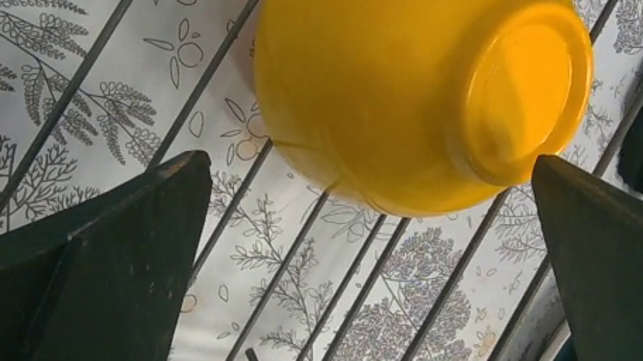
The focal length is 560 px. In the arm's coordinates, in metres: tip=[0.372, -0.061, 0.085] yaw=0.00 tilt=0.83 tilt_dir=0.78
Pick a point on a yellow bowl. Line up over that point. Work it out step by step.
Yellow bowl: pixel (425, 54)
Spot straight below the gripper: (370, 167)
Error right in the image ≈ 0.007 m
Error up in the image ≈ 0.033 m
Image right, in the arm's axes = (cos(yaw), sin(yaw)) = (cos(0.00), sin(0.00)) = (1.000, 0.000)
Image up, in the arm's axes = (-sin(yaw), cos(yaw)) = (0.000, 1.000)
Move = error right * image right + error up * image up = 0.007 * (1.000, 0.000) + 0.033 * (0.000, 1.000) = (0.007, 0.033) m
New position = tip + move = (0.372, -0.061) + (0.007, 0.033) = (0.379, -0.028) m
Length of the move = sqrt(0.007^2 + 0.033^2) = 0.034 m
Lined up before the move (within 0.02 m)? 0.034 >= 0.02, so no
